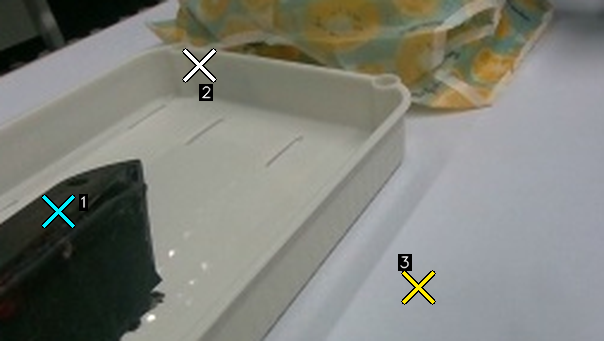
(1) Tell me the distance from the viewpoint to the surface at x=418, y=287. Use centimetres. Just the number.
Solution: 21.9
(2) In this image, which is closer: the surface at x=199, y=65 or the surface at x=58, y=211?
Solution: surface at x=58, y=211
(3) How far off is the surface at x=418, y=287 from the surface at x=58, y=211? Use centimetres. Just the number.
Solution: 17.2
